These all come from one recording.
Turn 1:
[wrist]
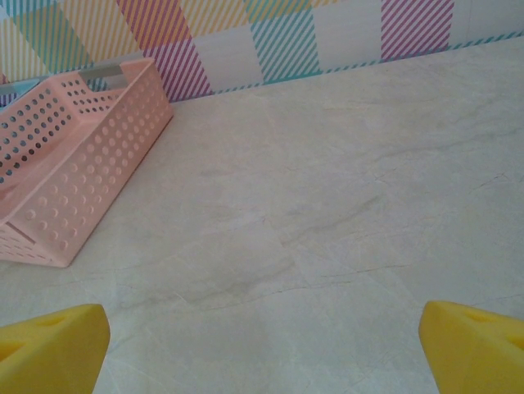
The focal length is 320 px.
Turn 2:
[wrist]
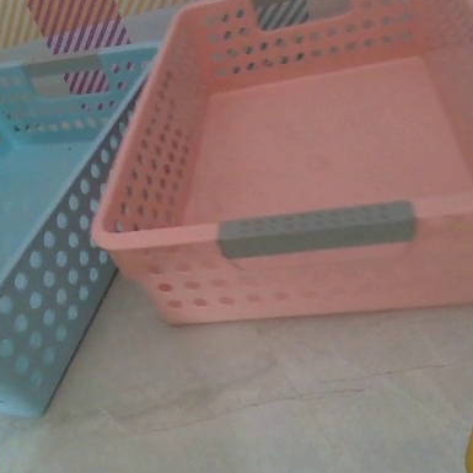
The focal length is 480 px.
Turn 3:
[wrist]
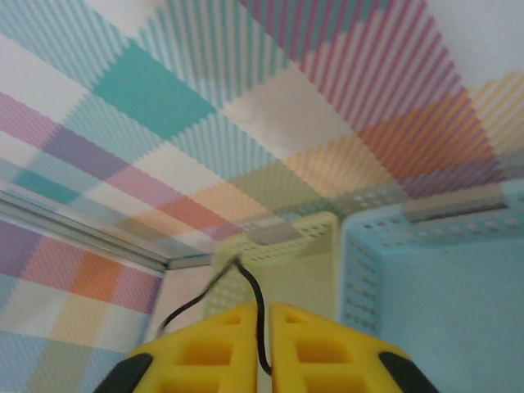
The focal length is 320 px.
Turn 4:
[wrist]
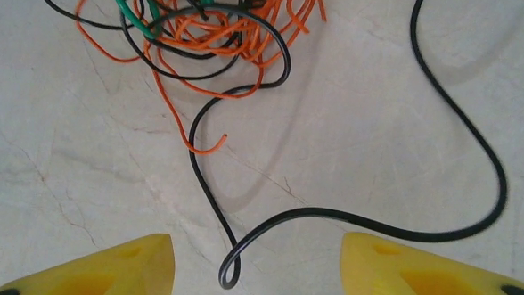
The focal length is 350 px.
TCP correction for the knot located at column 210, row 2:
left 1.8cm, up 5.2cm
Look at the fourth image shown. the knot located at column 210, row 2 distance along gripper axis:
8.1cm
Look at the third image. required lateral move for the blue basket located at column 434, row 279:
right
